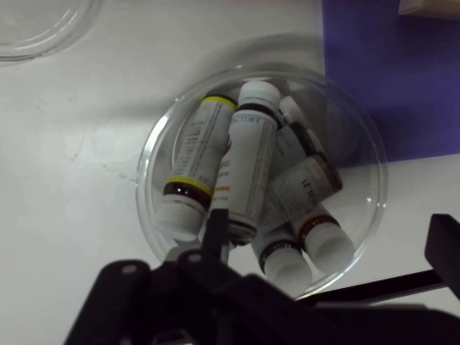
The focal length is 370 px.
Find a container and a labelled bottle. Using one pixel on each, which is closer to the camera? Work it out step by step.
Container: pixel (356, 205), depth ~ 26.3 cm
Labelled bottle: pixel (188, 190), depth ~ 17.1 cm
Compare the depths: 17.1 < 26.3
Answer: labelled bottle
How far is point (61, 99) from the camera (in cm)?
21.5
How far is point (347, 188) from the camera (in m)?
0.259
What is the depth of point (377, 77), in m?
0.238
